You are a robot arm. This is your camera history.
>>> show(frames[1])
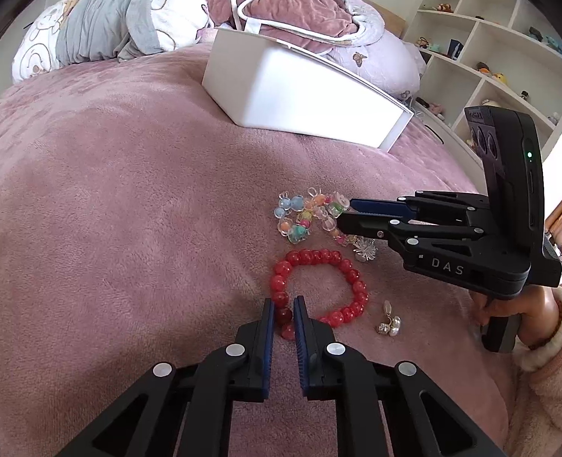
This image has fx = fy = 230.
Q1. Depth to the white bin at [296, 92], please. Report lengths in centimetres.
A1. 21.4 cm

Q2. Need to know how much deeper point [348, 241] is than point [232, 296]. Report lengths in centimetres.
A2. 6.4 cm

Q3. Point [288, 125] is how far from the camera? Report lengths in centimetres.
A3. 25.0 cm

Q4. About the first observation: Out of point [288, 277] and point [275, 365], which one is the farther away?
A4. Point [288, 277]

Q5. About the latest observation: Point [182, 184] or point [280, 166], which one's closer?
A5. Point [182, 184]

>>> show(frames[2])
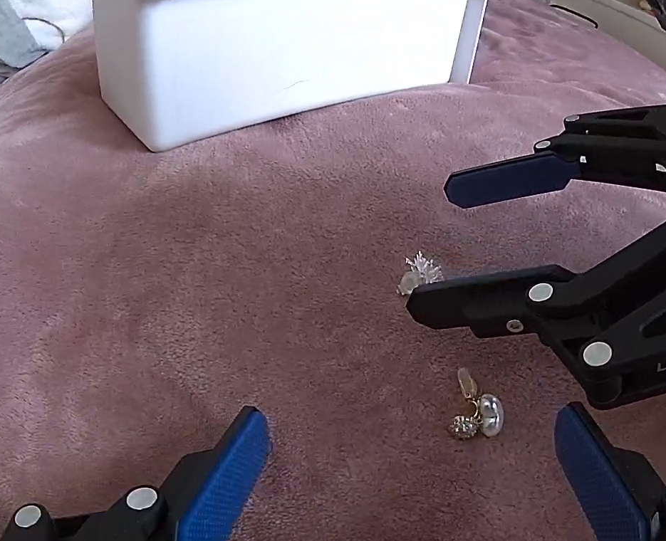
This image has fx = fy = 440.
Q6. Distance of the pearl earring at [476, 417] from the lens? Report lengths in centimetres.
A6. 12.8 cm

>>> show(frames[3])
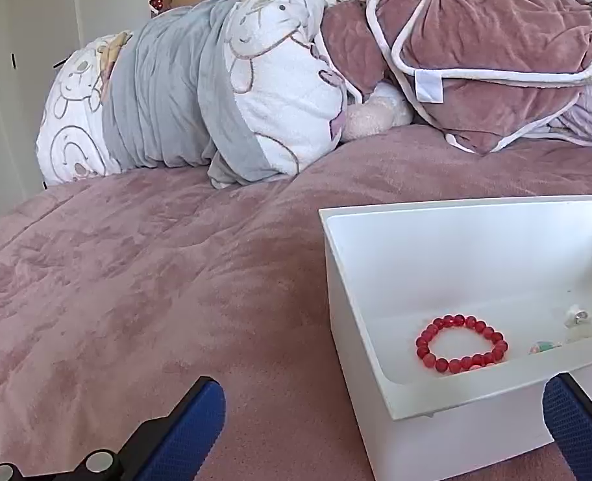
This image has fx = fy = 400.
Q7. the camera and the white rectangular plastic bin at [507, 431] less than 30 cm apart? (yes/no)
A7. Yes

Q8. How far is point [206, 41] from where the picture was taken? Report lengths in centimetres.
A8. 70.5 cm

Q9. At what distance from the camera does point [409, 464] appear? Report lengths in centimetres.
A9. 16.7 cm

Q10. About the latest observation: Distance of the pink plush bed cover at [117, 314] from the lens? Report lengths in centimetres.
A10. 37.4 cm

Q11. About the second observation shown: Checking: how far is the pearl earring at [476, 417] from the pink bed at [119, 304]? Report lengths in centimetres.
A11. 13.8 cm

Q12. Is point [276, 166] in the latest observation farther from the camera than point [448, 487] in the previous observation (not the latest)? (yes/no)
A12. Yes

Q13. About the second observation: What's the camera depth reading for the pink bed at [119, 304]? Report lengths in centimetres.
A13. 15.8 cm

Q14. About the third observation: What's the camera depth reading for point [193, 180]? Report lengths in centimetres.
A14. 80.9 cm

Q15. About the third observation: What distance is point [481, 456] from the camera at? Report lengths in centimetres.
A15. 17.5 cm

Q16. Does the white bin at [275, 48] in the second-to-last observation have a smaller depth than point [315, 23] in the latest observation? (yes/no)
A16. Yes

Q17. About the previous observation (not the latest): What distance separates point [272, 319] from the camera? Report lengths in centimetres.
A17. 16.1 cm

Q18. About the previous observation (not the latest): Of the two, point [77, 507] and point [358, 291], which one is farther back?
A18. Point [358, 291]

